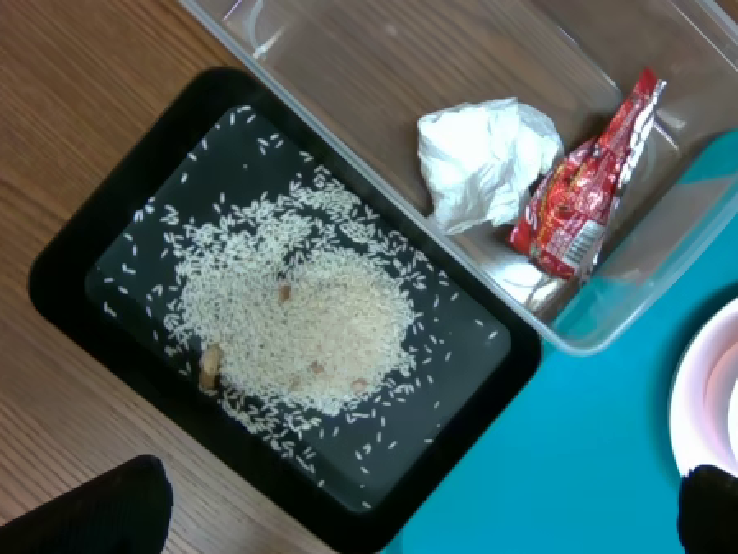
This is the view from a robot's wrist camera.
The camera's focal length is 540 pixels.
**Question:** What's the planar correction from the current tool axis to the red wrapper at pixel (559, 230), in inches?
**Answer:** Move the gripper 3.2 inches right and 1.4 inches down.

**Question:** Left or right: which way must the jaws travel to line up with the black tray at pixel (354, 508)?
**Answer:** From what I can see, left.

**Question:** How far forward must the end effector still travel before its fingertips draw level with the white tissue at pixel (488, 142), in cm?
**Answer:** 24.7 centimetres along the approach axis.

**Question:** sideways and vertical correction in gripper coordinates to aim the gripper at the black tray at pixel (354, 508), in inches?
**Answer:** Aligning the claw with the black tray at pixel (354, 508) in the tool frame takes 2.0 inches left and 8.6 inches down.

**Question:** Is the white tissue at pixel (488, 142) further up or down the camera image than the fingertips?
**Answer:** In the camera image, the white tissue at pixel (488, 142) appears further up.

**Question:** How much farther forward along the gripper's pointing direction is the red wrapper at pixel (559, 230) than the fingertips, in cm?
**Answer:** Close to 24.2 centimetres.

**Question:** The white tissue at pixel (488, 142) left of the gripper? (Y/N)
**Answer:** N

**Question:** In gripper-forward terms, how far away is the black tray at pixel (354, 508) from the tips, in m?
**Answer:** Roughly 0.194 metres ahead of the tips.

